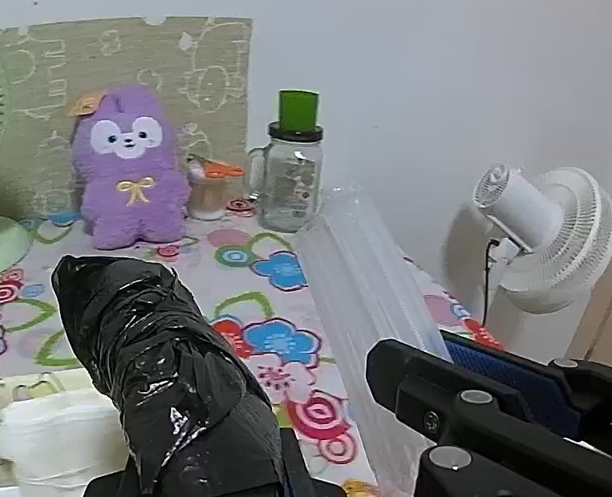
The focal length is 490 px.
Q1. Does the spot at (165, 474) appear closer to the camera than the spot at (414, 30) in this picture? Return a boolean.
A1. true

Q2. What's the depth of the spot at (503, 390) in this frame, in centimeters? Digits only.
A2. 9.9

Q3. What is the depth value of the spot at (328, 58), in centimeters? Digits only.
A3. 74.5

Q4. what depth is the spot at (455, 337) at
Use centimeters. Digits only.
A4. 14.1

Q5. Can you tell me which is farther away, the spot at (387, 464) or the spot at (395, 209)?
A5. spot at (395, 209)

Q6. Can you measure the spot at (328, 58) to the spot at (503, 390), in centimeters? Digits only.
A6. 72.5

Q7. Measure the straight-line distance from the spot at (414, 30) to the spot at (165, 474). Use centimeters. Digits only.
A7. 84.4

